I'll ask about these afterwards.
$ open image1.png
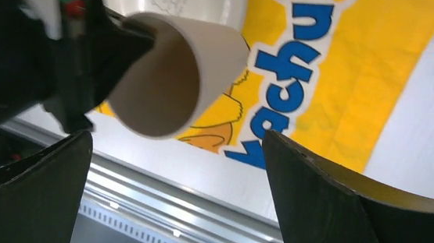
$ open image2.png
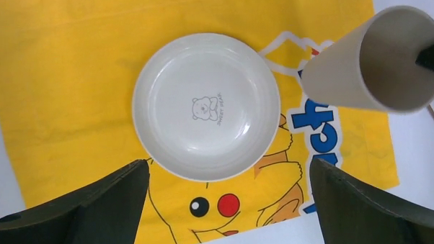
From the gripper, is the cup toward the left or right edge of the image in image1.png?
left

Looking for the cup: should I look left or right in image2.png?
right

